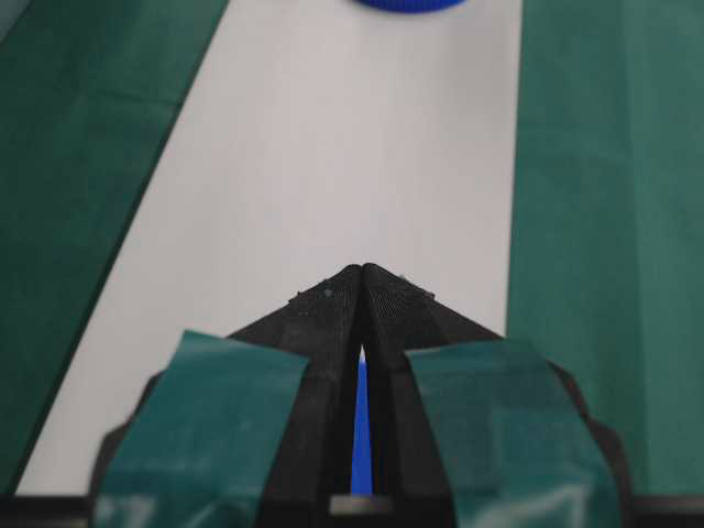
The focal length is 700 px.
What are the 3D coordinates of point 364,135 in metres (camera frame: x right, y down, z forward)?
(0.016, -0.075, 0.426)

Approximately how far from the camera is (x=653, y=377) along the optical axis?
1.095 ft

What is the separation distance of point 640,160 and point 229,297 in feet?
0.823

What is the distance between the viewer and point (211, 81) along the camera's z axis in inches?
17.93

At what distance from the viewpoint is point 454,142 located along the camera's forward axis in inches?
16.58

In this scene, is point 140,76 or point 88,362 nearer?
point 88,362

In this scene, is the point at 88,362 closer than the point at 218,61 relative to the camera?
Yes

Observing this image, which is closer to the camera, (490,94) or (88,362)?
(88,362)

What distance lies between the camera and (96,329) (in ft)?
1.163

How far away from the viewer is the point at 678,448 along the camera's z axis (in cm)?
31.4

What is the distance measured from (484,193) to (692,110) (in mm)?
149

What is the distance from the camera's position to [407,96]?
0.443 meters

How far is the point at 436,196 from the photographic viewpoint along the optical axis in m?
0.400

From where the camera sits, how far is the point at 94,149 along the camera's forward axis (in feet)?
1.397

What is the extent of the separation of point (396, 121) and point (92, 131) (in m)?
0.188

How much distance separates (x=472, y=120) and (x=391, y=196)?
78 millimetres

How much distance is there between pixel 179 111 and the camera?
0.442 m

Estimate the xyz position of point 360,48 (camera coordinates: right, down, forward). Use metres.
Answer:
(0.014, -0.140, 0.468)

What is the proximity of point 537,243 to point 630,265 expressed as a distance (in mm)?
49

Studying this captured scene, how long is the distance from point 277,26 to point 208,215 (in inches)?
6.39

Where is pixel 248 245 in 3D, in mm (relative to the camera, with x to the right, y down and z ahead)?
(-50, -7, 385)
